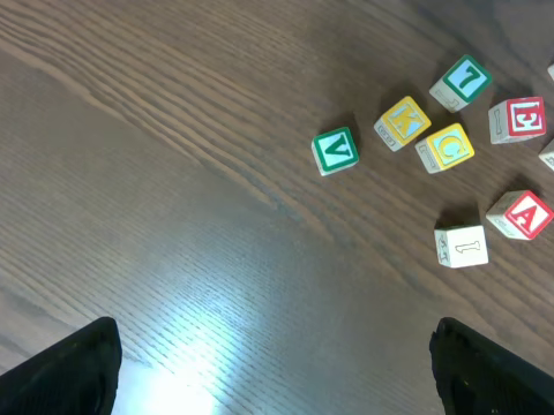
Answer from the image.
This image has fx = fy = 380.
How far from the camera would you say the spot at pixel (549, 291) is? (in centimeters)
32.2 cm

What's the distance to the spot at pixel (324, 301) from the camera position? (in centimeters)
33.1 cm

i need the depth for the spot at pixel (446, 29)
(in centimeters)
33.1 cm

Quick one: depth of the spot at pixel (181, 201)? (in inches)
13.3 in

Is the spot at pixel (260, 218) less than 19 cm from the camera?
no

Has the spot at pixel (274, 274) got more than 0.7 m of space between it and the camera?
no

